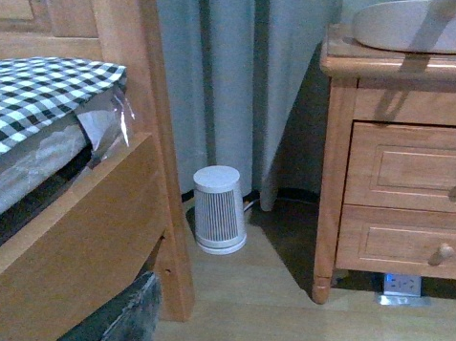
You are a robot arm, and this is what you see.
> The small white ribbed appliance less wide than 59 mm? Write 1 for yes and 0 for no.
0
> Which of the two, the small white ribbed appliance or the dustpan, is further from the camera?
Probably the small white ribbed appliance.
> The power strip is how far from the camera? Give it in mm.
Maybe 815 mm.
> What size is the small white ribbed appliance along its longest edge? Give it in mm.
It's about 227 mm long.
